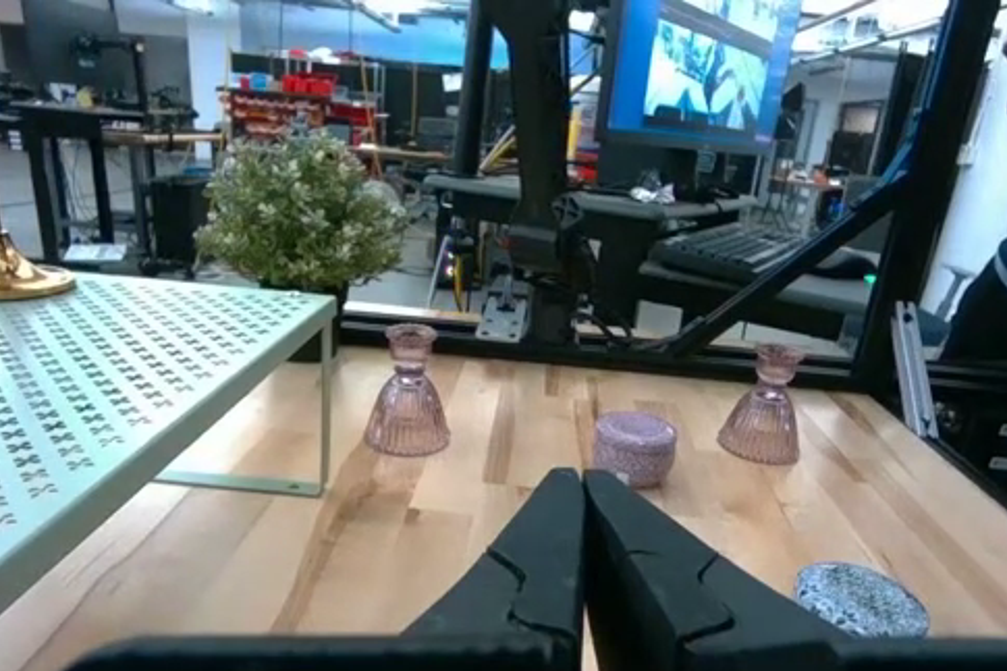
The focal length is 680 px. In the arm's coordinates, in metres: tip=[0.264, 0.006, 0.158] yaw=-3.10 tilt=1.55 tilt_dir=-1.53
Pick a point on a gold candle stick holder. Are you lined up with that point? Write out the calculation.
Gold candle stick holder: at (1, 277)
Spot straight below the gripper: below the image
Gap right in the image ≈ -0.286 m
Gap up in the image ≈ 0.252 m
Image right, in the arm's axes = (cos(yaw), sin(yaw)) = (cos(-3.10), sin(-3.10)) = (-0.999, -0.042)
Image up, in the arm's axes = (-sin(yaw), cos(yaw)) = (0.042, -0.999)
Move = gap right × image right + gap up × image up = -0.286 × (-0.999, -0.042) + 0.252 × (0.042, -0.999) = (0.296, -0.240) m
Goal = tip + move = (0.264, 0.006) + (0.296, -0.240) = (0.560, -0.234) m
Distance to move = √(0.296² + (-0.240)²) = 0.381 m
Lined up (within 0.02 m)? 0.381 ≥ 0.02, so no
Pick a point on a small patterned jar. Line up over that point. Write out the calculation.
Small patterned jar: at (636, 437)
Spot straight below the gripper: below the image
Gap right in the image ≈ 0.080 m
Gap up in the image ≈ 0.325 m
Image right, in the arm's axes = (cos(yaw), sin(yaw)) = (cos(-3.10), sin(-3.10)) = (-0.999, -0.042)
Image up, in the arm's axes = (-sin(yaw), cos(yaw)) = (0.042, -0.999)
Move = gap right × image right + gap up × image up = 0.080 × (-0.999, -0.042) + 0.325 × (0.042, -0.999) = (-0.066, -0.328) m
Goal = tip + move = (0.264, 0.006) + (-0.066, -0.328) = (0.198, -0.322) m
Distance to move = √((-0.066)² + (-0.328)²) = 0.335 m
Lined up to begin with (within 0.02 m)? 0.335 ≥ 0.02, so no
